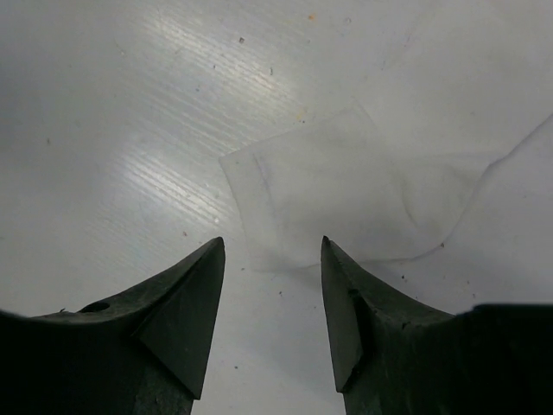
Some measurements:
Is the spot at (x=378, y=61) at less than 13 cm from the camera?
no

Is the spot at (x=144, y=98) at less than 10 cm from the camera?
no

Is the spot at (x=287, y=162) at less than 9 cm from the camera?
no

